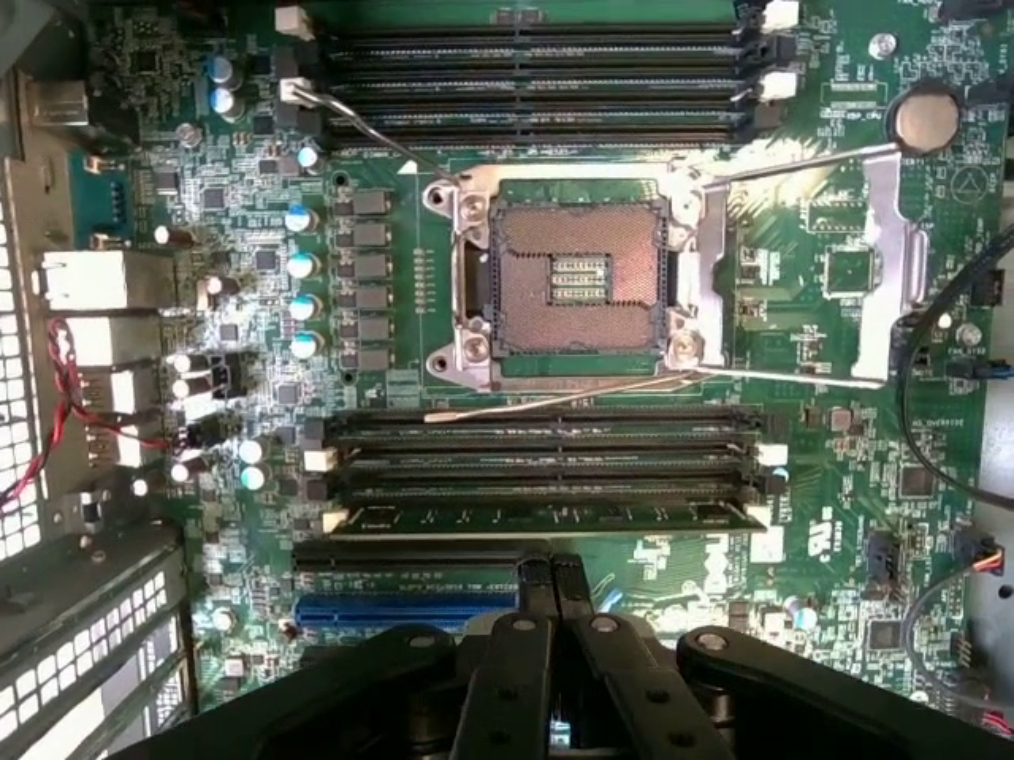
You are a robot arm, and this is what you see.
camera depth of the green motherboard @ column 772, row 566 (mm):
222
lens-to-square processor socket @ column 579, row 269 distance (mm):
208
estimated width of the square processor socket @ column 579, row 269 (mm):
57
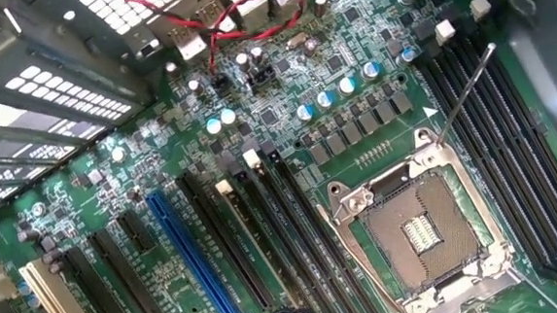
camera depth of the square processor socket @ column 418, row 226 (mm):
214
